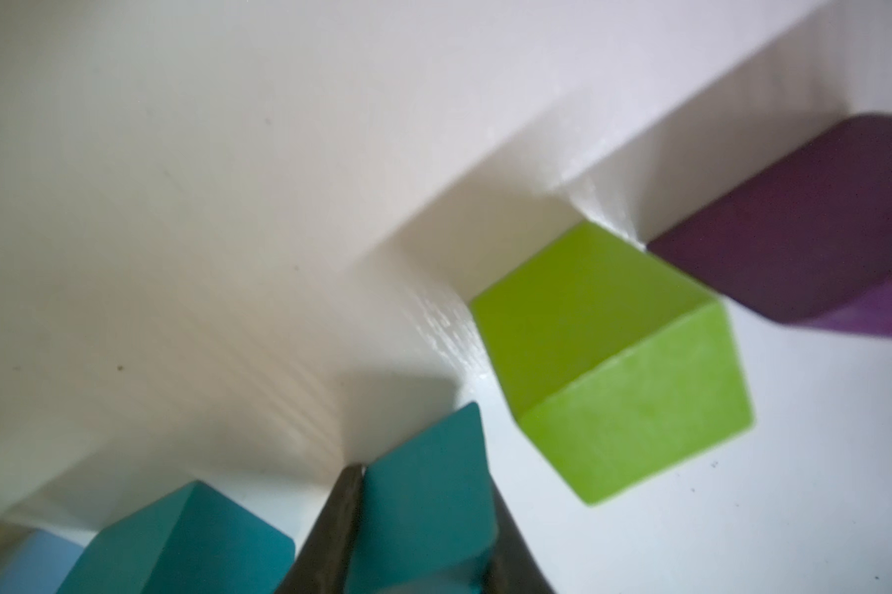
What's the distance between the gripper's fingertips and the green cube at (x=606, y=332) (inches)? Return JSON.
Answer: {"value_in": 2.8}
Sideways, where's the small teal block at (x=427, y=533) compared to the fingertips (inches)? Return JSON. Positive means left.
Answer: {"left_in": -0.1}
